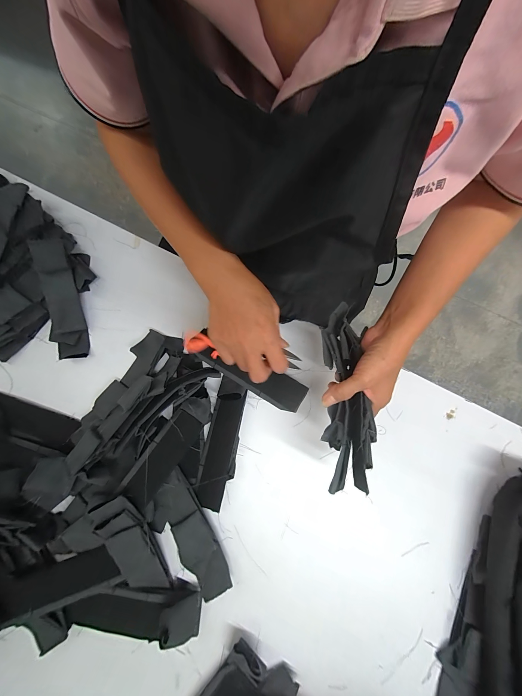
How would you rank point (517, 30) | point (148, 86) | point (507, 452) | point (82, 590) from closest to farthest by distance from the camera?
point (517, 30), point (148, 86), point (82, 590), point (507, 452)

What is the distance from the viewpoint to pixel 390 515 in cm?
39.9

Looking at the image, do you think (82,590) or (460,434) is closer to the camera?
(82,590)

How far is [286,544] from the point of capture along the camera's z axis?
0.382m

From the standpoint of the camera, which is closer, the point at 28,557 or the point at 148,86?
the point at 148,86

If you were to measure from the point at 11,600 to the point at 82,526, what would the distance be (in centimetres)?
9.8

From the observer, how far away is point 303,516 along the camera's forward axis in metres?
0.394

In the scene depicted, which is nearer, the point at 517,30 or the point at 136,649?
the point at 517,30

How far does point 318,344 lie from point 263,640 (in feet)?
1.369

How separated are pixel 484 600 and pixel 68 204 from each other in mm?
897

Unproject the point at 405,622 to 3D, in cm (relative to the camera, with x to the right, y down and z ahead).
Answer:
(19.7, 37.5, 36.3)

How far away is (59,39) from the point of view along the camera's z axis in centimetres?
22.2

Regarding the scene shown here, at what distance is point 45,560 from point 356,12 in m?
0.589

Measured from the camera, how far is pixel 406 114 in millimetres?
129

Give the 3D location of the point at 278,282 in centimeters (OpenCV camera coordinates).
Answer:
(2.0, -7.7, 31.4)

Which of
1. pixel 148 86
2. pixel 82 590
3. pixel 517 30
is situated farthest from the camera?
pixel 82 590

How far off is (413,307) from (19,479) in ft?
1.751

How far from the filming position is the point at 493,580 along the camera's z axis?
1.132ft

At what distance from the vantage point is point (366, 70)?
0.116 metres

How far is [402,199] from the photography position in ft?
0.536

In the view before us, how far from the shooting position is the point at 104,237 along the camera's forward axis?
503 mm

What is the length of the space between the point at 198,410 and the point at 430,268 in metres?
0.335

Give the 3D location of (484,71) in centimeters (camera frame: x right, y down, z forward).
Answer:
(10.6, -13.2, 12.7)
